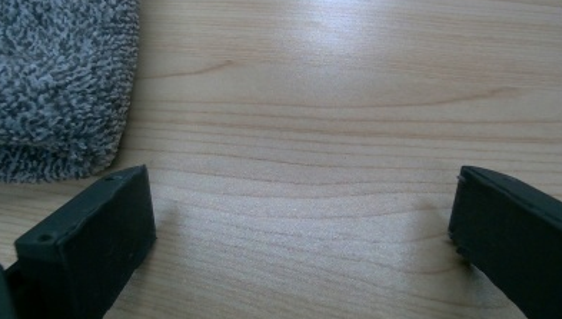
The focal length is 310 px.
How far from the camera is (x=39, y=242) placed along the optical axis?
0.053 metres

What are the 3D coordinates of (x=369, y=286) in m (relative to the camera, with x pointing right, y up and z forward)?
(0.026, -0.038, 0.093)

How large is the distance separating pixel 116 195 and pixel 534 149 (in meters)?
0.137

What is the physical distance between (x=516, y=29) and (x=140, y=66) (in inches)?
6.56

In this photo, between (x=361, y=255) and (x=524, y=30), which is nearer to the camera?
(x=361, y=255)

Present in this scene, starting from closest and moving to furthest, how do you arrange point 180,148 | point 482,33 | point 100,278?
1. point 100,278
2. point 180,148
3. point 482,33

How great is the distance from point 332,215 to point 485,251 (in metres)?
0.043

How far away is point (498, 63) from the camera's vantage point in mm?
131

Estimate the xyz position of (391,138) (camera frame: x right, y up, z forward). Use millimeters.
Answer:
(41, 8, 115)

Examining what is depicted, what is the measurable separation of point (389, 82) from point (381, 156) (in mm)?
35

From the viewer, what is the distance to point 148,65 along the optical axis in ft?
0.426

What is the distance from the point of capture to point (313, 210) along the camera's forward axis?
103mm

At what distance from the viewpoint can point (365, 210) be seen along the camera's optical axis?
4.06 inches

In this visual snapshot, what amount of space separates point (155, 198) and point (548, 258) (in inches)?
4.07

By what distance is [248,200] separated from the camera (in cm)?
10.4

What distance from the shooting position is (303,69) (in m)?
0.129

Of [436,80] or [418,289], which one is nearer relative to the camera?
[418,289]

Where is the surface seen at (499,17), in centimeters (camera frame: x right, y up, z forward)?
(10.1, 6.5, 14.4)

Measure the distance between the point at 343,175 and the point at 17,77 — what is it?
0.101m

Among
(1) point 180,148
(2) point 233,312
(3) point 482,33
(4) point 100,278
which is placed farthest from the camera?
(3) point 482,33

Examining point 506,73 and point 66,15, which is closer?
point 66,15

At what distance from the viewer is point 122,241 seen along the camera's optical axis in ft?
0.229

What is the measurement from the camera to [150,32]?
138 millimetres
